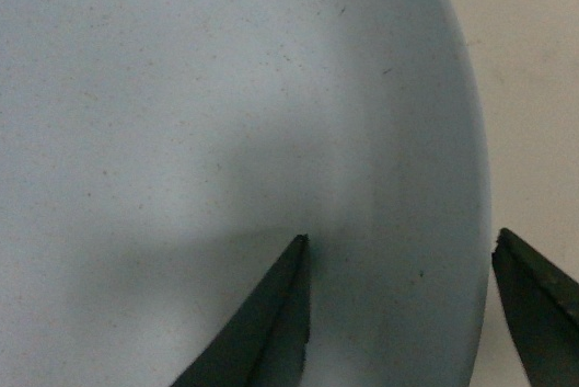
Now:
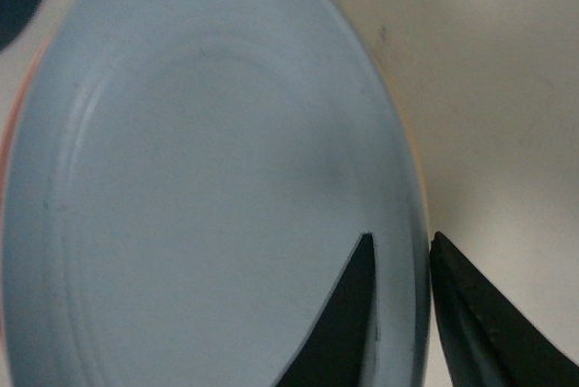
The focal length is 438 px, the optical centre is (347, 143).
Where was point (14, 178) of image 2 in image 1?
out of view
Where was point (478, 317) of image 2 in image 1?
on the gripper
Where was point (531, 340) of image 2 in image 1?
on the gripper
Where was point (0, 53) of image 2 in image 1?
out of view
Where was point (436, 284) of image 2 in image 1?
on the gripper
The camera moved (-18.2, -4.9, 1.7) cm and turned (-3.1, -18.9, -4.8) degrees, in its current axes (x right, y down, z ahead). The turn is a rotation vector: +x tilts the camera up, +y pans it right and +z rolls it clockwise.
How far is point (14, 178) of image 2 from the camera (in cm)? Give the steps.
Same point in image 1: out of view, so can't triangulate
Estimated depth ≈ 19.9 cm
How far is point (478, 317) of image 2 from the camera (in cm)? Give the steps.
Same point in image 1: it moves with the camera, so can't triangulate
Estimated depth ≈ 7.2 cm
